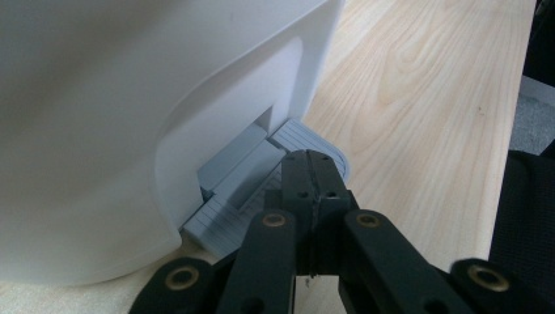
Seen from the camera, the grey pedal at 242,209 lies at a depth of 99 millimetres.
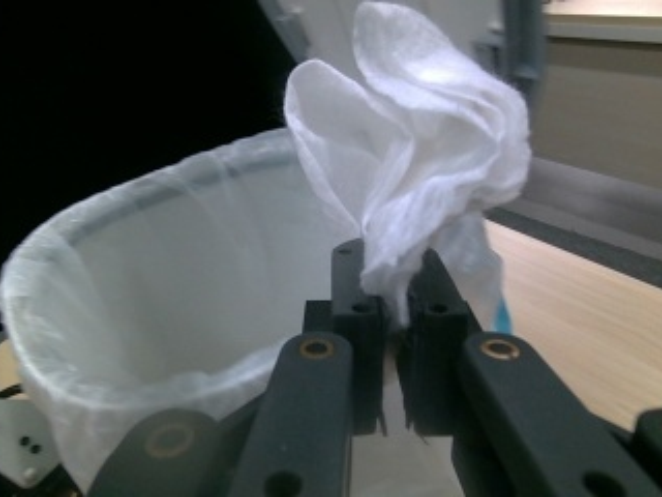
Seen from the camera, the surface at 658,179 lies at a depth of 1557 millimetres.
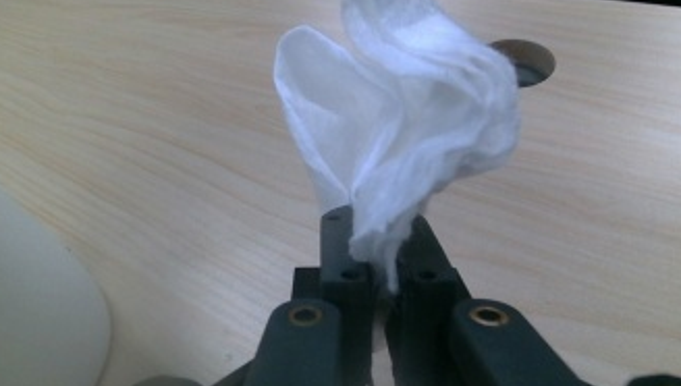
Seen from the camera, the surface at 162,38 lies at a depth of 377 millimetres.
